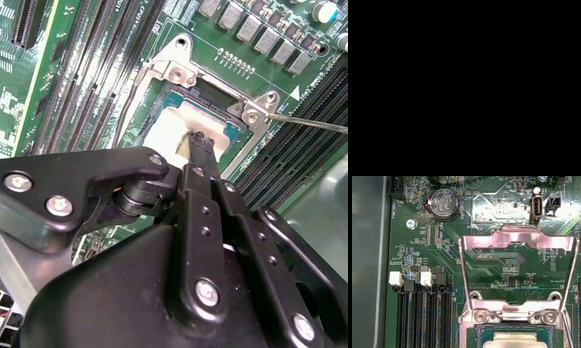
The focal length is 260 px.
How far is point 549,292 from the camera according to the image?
6.72 inches

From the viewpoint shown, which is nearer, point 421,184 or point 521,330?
point 521,330

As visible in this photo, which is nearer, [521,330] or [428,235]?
[521,330]

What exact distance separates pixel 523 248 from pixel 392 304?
9.9 centimetres

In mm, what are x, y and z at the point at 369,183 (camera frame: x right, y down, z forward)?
(-61, -50, 172)

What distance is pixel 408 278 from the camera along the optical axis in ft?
0.61

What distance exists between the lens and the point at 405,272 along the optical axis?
188 millimetres

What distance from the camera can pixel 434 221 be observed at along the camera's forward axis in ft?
0.62

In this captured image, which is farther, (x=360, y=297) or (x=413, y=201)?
(x=413, y=201)

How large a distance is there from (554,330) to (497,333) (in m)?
0.04

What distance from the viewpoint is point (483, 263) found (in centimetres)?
18.0

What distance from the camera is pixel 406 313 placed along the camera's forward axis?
0.18m

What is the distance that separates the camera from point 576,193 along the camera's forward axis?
17.6 cm

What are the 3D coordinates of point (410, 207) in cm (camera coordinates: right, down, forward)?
(-4.0, -3.9, 19.3)

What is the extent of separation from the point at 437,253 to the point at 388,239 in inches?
1.50

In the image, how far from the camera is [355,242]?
15.8 cm

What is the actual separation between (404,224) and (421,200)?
0.02 metres

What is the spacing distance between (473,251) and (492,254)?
14 millimetres

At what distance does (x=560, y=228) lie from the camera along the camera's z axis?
175mm

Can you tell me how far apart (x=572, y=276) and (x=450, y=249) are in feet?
0.29

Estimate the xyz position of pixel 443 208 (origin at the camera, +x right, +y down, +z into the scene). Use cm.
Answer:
(-1.6, -3.7, 18.4)
